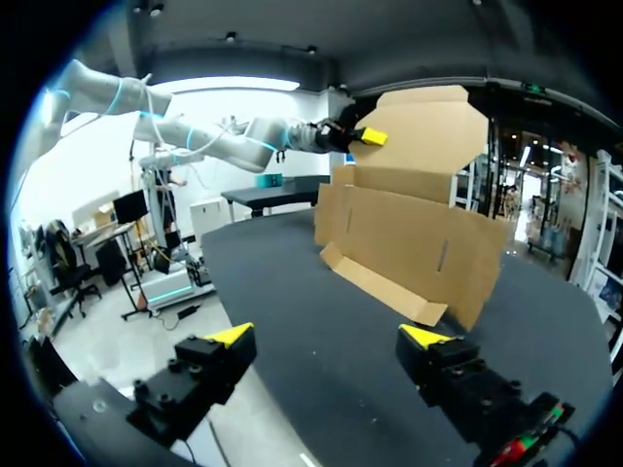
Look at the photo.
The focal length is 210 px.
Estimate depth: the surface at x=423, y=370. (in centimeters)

approx. 7.1 cm

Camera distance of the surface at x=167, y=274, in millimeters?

approx. 1232 mm

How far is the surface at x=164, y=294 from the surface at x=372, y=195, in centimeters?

approx. 166.2 cm

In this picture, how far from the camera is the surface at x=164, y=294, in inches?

approx. 47.3 in

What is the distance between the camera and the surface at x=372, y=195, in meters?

approx. 0.326 m

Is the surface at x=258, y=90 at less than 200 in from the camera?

yes

